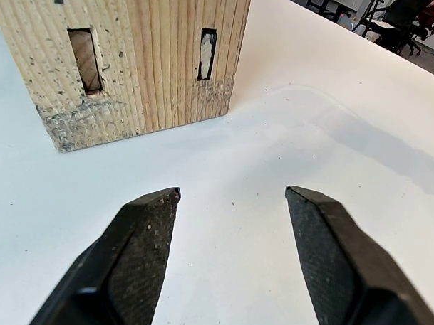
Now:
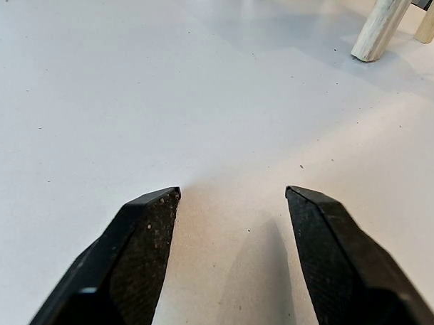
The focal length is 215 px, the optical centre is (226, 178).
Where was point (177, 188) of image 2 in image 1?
on the gripper
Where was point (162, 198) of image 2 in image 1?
on the gripper
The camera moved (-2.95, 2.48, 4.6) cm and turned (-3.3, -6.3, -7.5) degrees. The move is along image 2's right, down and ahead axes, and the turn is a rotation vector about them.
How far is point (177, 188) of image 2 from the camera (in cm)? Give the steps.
In image 1: it moves with the camera, so can't triangulate
Depth by eye: about 9.3 cm
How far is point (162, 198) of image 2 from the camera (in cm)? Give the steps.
In image 1: it moves with the camera, so can't triangulate
Depth by eye: about 8.1 cm
